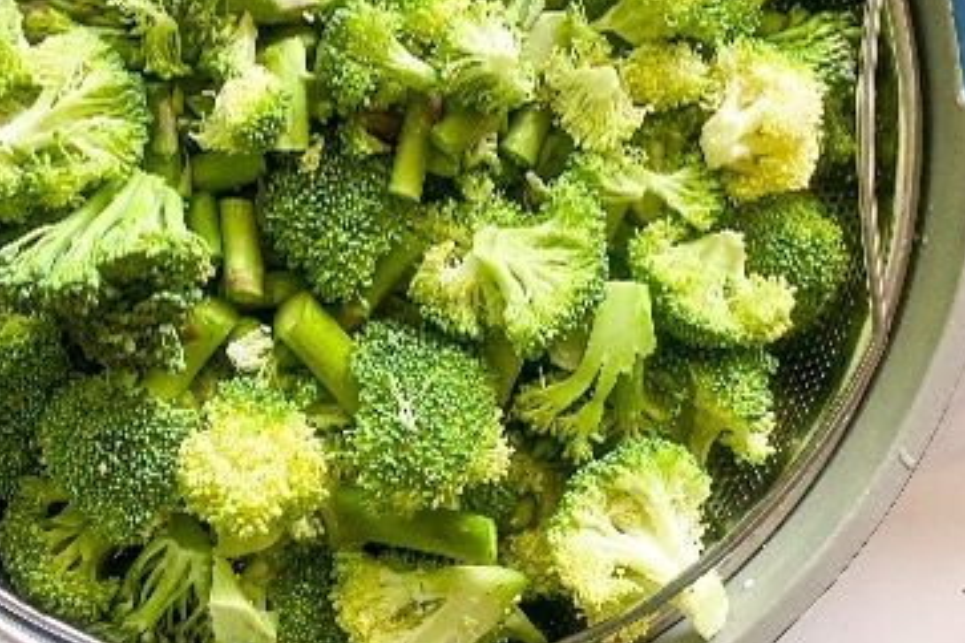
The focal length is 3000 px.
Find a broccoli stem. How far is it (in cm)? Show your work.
Location: (410, 530)
Opposite edges: (325, 514), (495, 543)
Span in the image = sqrt((495 - 325)^2 + (543 - 514)^2) = 172 px
Actual span: about 3.4 cm
Depth = focal length * actual span / span in the image = 3000 * 3.4 / 172 = 59.3 cm
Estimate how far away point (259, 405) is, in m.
0.59
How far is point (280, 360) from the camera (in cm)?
60.4
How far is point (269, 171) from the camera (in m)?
0.60
